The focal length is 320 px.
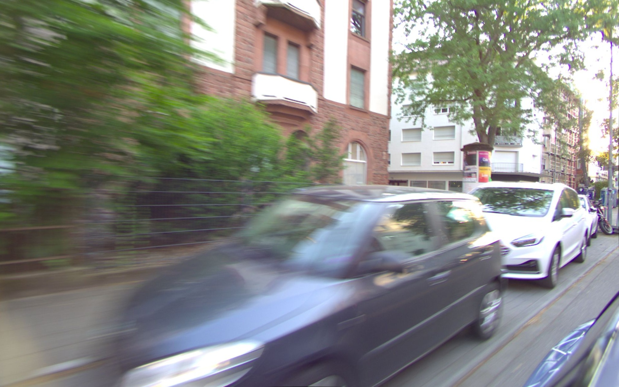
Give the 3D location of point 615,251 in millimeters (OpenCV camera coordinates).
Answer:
(7984, 1518, 8233)

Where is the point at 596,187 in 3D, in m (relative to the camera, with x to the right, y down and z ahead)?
(33.39, -0.29, 36.69)

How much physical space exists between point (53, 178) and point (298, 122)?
35.5 ft

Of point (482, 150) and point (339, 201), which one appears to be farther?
point (482, 150)

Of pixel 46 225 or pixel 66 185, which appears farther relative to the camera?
pixel 46 225

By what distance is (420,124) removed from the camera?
36.5 meters

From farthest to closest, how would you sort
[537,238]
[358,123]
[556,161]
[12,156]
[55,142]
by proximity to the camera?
[556,161]
[358,123]
[537,238]
[55,142]
[12,156]

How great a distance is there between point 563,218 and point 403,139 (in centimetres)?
3335

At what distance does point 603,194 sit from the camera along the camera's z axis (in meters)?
39.9

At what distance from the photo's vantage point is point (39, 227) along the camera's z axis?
3.93 meters

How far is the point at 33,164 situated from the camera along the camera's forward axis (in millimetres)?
4146

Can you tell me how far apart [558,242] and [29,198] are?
7.44 m

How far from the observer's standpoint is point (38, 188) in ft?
13.0

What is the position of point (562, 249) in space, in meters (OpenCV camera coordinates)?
(4.08, 0.91, 5.09)

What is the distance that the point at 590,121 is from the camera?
122 ft

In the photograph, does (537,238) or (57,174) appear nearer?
(57,174)

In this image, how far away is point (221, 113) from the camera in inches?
283

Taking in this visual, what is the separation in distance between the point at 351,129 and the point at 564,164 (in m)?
38.6

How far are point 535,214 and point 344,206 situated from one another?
453cm

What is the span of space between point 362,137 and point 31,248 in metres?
14.8

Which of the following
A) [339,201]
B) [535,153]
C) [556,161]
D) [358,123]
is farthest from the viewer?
[556,161]

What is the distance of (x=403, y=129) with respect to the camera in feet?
123

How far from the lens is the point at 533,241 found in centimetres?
480
